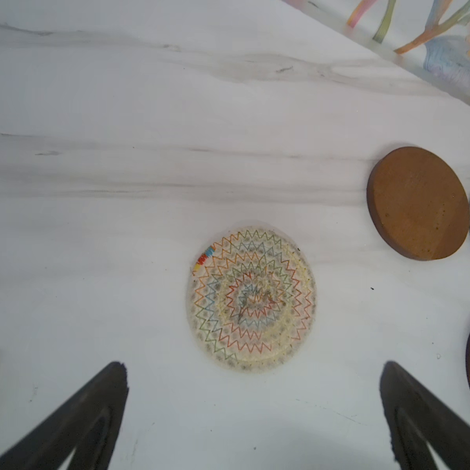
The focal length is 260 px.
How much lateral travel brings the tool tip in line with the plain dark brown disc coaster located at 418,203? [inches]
right 6.2 inches

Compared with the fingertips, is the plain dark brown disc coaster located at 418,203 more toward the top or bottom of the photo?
top

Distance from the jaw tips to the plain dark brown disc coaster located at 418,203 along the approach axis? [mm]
173 millimetres

